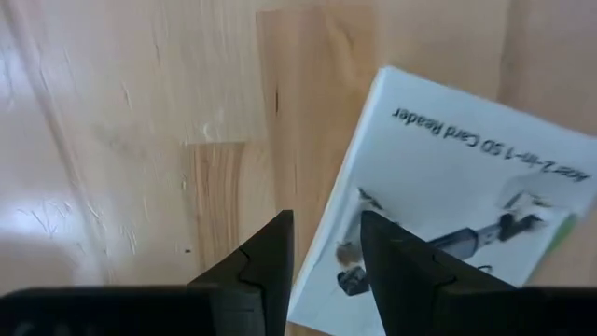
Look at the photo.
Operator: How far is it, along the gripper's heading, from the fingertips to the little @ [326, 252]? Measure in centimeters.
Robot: Looks like 4.2 cm.
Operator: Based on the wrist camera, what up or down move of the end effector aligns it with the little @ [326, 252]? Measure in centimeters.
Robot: The little @ [326, 252] is 4.2 cm down.
